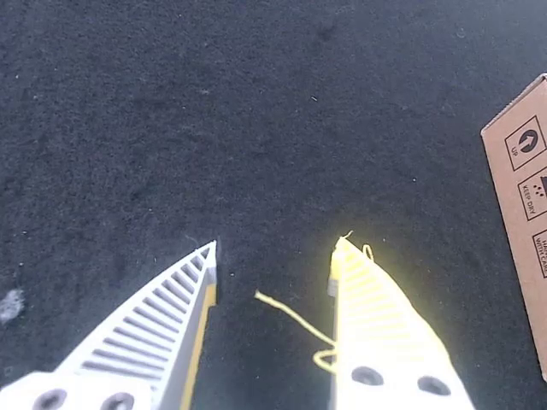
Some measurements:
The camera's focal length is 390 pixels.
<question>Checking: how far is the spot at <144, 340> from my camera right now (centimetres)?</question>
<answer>8.5 centimetres</answer>
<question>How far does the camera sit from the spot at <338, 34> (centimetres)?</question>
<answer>26.9 centimetres</answer>
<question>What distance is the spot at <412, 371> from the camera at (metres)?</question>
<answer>0.080 metres</answer>
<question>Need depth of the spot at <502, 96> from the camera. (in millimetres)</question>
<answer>273 millimetres</answer>
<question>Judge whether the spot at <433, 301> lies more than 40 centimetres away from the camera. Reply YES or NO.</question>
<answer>NO</answer>
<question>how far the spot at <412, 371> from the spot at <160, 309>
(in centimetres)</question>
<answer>5.9 centimetres</answer>
